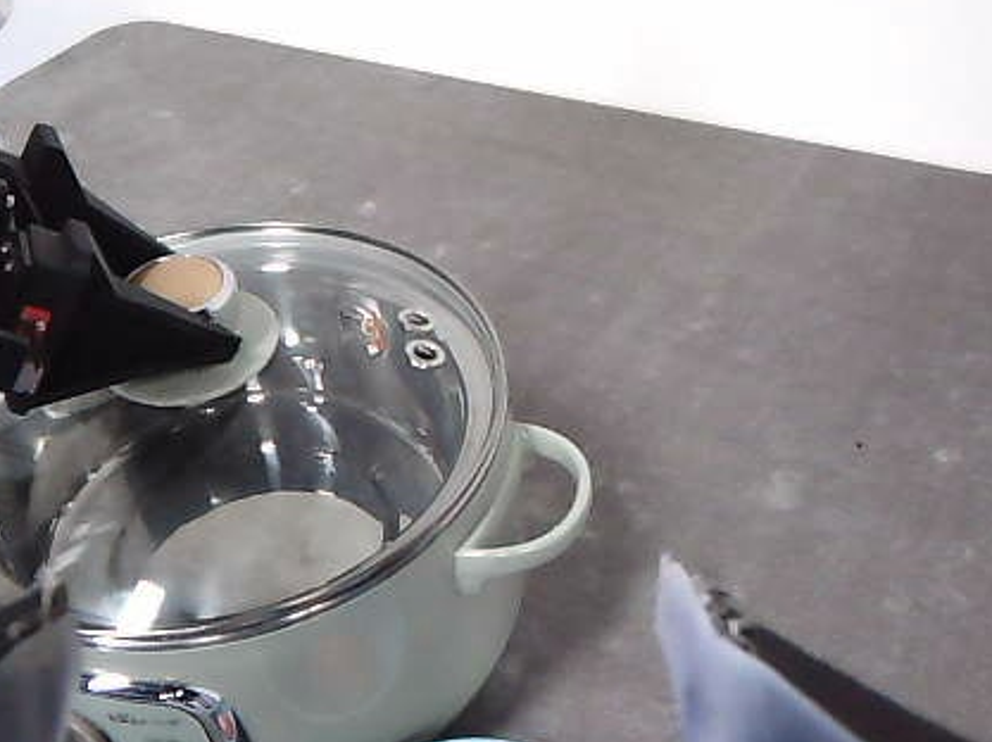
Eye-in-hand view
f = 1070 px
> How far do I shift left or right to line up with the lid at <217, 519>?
left by 8.0cm
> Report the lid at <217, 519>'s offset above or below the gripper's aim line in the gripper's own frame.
down by 18.2cm
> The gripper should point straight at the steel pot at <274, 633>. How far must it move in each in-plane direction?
left by 3.3cm / down by 12.7cm
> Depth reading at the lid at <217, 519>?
54.8cm
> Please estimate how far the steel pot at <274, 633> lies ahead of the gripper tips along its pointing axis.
18.8cm
